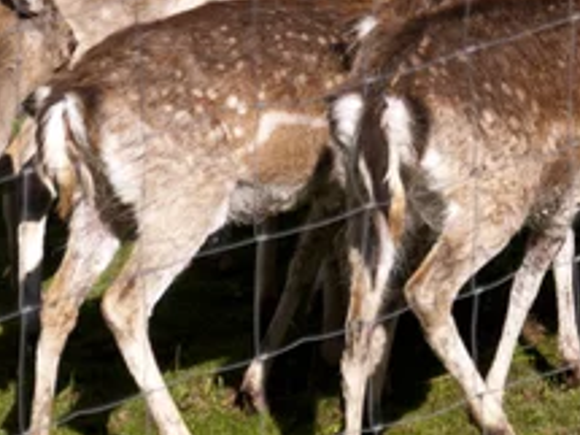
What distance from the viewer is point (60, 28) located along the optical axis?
7.17 meters

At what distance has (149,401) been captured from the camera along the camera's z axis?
20.8ft

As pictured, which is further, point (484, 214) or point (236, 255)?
point (236, 255)

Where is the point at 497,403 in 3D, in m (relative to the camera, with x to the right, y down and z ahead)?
(0.64, 0.57, 6.19)

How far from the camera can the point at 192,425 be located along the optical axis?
263 inches

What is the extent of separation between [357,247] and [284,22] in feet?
2.74

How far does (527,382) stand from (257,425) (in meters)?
0.91

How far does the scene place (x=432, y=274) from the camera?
5984 mm

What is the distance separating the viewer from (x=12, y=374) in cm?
713

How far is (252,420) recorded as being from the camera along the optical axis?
6721 mm

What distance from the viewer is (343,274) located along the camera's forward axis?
6831 millimetres

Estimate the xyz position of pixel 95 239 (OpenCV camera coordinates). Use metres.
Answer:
(-0.62, 0.07, 6.45)

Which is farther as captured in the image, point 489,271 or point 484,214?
point 489,271

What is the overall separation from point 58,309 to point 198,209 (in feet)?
1.77

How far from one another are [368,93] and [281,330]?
1.20 m

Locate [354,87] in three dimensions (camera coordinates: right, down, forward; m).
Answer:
(0.19, -0.38, 5.93)

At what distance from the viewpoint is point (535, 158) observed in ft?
19.9

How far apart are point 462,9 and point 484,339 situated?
4.94 ft

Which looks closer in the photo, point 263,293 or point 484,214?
point 484,214

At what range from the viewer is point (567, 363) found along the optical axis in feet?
22.1

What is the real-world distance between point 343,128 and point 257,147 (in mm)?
483
